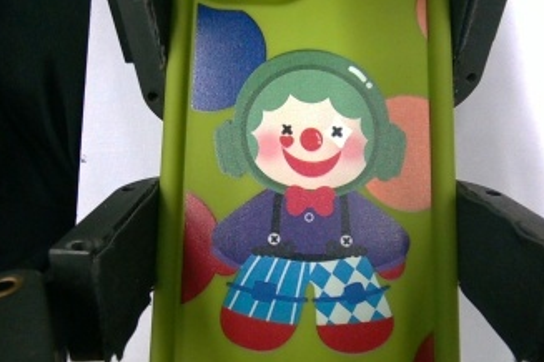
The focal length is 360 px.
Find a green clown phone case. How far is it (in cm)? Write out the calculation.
Location: (308, 261)
Edges: (162, 171), (453, 171)
Span in the image = 453 - 162 = 291 px
True span ≈ 6.5 cm
Depth = focal length · true span / span in the image = 360 · 6.5 / 291 = 8.0 cm
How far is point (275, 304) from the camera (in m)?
0.077
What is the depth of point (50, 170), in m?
0.222
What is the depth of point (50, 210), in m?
0.223
